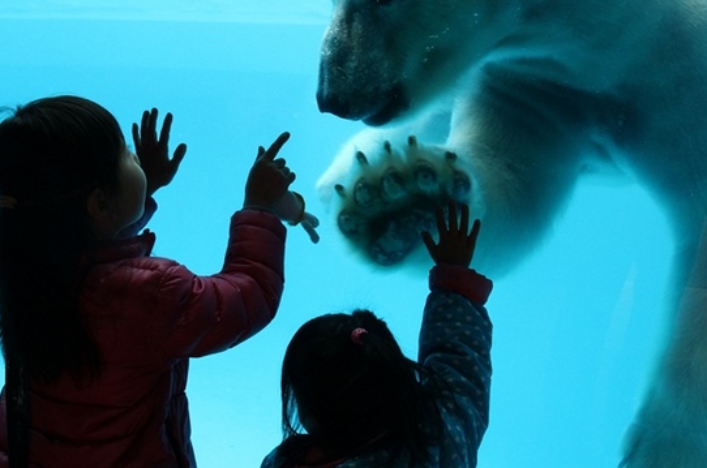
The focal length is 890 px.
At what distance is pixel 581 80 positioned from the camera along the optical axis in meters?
1.91

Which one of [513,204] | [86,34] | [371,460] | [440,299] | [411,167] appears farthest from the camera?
[86,34]

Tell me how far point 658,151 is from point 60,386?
128 cm

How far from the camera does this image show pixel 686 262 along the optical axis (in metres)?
1.79

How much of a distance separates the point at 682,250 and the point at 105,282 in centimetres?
121

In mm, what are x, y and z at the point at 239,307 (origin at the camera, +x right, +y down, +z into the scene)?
(-144, 92, 1122)

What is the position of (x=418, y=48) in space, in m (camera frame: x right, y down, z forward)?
(0.12, -0.36, 1.71)

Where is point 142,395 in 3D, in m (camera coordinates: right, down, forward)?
(-0.28, 0.21, 1.17)

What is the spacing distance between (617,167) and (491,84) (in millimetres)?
357

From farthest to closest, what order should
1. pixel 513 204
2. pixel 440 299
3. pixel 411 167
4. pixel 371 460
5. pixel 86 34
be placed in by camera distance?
1. pixel 86 34
2. pixel 513 204
3. pixel 411 167
4. pixel 440 299
5. pixel 371 460

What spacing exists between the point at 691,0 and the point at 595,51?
8.5 inches

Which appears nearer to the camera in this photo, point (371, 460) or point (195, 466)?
point (371, 460)

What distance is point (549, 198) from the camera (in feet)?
6.46

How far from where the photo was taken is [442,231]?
1250mm

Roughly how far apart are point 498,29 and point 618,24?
0.25 metres

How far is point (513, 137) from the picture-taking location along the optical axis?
194 cm

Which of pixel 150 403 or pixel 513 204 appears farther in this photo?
pixel 513 204

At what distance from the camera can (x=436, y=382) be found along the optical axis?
114 cm

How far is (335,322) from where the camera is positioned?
3.42ft

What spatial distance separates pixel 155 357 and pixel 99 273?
13 centimetres

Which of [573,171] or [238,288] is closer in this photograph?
[238,288]

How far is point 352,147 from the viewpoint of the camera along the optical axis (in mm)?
2005

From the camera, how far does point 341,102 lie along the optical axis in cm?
159
